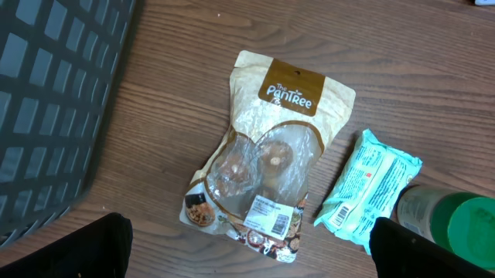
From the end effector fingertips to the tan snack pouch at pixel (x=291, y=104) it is 211mm.
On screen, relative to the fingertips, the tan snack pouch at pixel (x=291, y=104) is higher.
